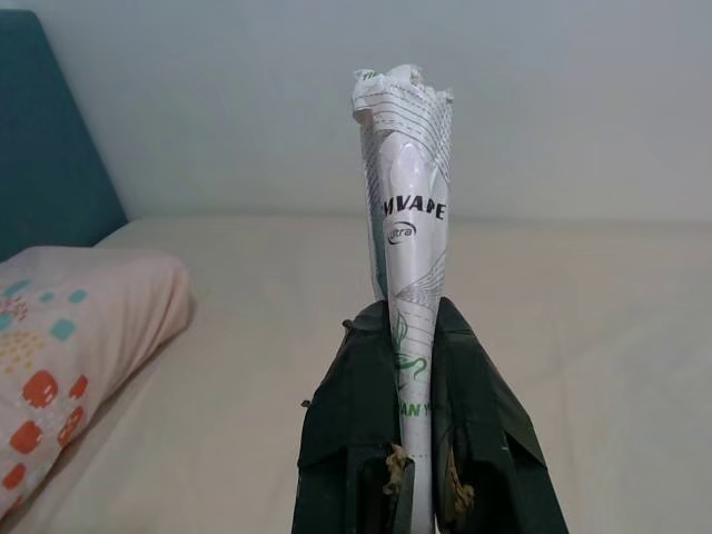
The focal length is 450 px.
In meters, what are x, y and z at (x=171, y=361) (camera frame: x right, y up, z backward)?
(-0.255, -0.138, -0.624)

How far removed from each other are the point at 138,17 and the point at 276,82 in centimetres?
27.3

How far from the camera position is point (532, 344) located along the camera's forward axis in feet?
1.889

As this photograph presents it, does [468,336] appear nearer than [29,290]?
Yes

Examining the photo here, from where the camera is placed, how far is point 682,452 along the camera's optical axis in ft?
1.432

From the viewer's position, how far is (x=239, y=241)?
0.864 metres

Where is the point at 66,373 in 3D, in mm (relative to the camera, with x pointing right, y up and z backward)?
(-320, -124, -496)

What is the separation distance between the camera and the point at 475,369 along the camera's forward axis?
0.241 feet

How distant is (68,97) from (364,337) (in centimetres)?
104.0

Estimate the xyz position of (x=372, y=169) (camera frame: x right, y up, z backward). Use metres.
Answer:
(0.003, 0.019, -0.092)

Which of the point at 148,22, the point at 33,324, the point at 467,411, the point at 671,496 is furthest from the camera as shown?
the point at 148,22

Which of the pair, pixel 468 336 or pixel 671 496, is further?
pixel 671 496

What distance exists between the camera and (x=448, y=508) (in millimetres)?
68

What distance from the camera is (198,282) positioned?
770 mm

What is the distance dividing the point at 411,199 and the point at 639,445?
49.0cm

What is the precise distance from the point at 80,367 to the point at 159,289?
0.468ft

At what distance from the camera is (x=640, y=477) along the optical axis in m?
0.420

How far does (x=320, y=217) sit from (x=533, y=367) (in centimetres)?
51.5

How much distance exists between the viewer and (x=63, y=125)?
87.5cm

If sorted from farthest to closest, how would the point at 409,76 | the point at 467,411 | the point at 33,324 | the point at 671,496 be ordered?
the point at 33,324 → the point at 671,496 → the point at 409,76 → the point at 467,411

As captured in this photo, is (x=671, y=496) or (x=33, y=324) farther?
(x=33, y=324)

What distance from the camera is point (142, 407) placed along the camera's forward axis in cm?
56.0

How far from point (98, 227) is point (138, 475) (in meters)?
0.644
